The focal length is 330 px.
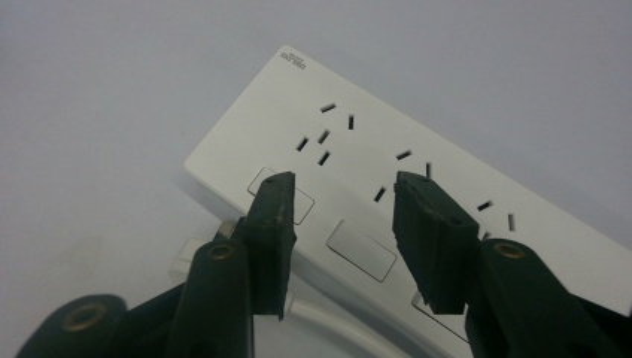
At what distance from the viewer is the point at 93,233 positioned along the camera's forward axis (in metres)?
0.170

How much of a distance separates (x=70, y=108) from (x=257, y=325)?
0.165m

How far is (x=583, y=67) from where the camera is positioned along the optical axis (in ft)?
0.644

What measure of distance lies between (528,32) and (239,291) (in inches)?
9.30

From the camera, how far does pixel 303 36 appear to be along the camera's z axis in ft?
0.663

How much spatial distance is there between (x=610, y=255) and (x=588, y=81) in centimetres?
11.1

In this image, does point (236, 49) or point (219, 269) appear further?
point (236, 49)

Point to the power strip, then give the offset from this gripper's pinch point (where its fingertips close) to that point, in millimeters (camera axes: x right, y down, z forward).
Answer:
(358, 157), offset (12, -17, 43)

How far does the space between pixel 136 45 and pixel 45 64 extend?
2.18 inches

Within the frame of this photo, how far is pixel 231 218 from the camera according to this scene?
0.171 meters

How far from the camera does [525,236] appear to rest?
146 millimetres

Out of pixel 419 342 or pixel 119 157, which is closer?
pixel 419 342

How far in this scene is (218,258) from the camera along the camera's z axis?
6.8 centimetres

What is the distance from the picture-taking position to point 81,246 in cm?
16.8

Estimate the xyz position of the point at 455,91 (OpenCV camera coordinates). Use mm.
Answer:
(83, -52, 192)

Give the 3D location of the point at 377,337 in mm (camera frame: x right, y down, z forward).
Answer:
(27, 69, 140)

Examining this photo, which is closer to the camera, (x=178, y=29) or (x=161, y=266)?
(x=161, y=266)

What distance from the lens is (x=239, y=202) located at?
5.90 inches
